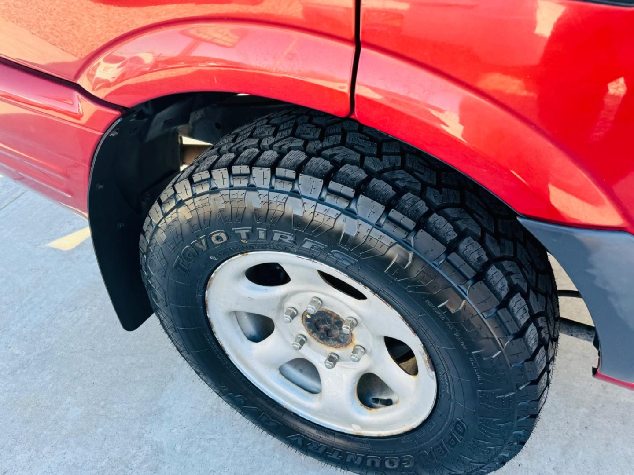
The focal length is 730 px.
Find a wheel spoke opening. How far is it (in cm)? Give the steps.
Pixel: (341, 286)
Endpoints: (318, 271), (365, 299)
Size in pixels = sqrt((365 - 318)**2 + (299 - 271)**2) = 55 px
True size ~ 8.8 cm
Depth = focal length * true size / size in pixels = 730 * 8.8 / 55 = 116.8 cm
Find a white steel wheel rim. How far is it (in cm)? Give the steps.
Pixel: (344, 372)
Endpoints: (211, 275), (428, 414)
Size in pixels = sqrt((428 - 211)**2 + (414 - 275)**2) = 258 px
True size ~ 42.6 cm
Depth = focal length * true size / size in pixels = 730 * 42.6 / 258 = 120.5 cm
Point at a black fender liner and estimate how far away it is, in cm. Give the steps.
Pixel: (147, 176)
Endpoints: (101, 275), (194, 94)
Size in pixels = sqrt((194 - 101)**2 + (275 - 94)**2) = 203 px
True size ~ 35.9 cm
Depth = focal length * true size / size in pixels = 730 * 35.9 / 203 = 129.1 cm
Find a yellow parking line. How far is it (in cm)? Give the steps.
Pixel: (70, 240)
Endpoints: (49, 247), (89, 232)
Size in pixels = sqrt((89 - 49)**2 + (247 - 232)**2) = 43 px
True size ~ 10.9 cm
Depth = focal length * true size / size in pixels = 730 * 10.9 / 43 = 185.0 cm
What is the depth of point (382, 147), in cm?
107.1
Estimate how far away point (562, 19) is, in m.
0.827
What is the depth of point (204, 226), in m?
1.123
